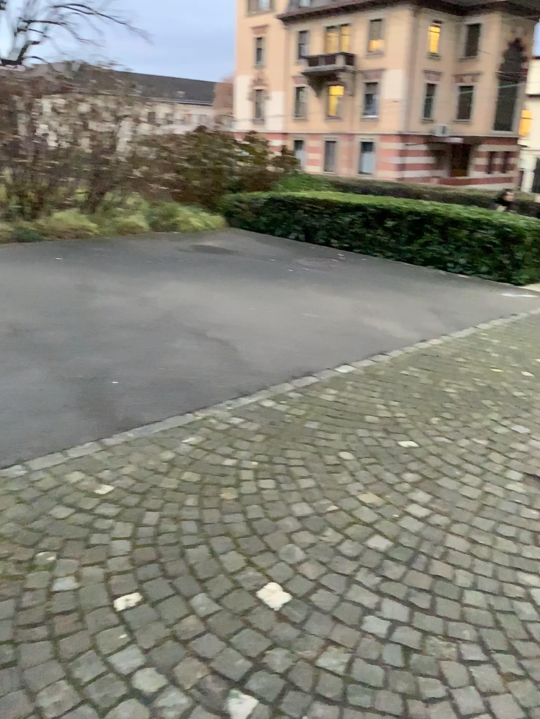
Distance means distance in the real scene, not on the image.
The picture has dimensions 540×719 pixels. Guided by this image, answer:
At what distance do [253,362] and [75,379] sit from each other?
1.24 meters

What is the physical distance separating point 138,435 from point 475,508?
1.74 metres

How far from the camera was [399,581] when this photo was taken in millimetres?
2209

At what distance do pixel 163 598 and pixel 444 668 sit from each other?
37.2 inches

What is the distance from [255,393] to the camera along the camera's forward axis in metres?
3.84

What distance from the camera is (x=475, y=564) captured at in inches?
91.3

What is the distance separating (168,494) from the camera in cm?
269

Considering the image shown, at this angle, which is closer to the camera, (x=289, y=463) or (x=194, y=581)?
(x=194, y=581)

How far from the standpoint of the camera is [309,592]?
2.14 meters

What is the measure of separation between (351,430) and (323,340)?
163cm

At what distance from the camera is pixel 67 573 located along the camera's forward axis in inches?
85.6

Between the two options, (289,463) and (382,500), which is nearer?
(382,500)

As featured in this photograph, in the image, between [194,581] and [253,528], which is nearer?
[194,581]

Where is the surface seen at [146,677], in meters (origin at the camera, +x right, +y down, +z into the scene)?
(-0.36, 0.96, 1.77)

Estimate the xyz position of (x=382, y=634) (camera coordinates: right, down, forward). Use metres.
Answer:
(0.37, 0.93, 1.96)

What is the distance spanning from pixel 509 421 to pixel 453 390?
1.63ft

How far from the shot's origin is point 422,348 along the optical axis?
486 centimetres

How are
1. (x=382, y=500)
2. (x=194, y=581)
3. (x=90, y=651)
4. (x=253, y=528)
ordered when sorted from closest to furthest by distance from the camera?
(x=90, y=651), (x=194, y=581), (x=253, y=528), (x=382, y=500)

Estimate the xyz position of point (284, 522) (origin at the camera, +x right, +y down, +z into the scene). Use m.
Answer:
(0.06, 0.72, 2.53)

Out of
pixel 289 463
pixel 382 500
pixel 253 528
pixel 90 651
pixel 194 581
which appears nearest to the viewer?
pixel 90 651

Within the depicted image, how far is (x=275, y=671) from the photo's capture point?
5.95 feet

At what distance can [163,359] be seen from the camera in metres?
4.34

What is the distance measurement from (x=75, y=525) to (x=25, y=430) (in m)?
1.01
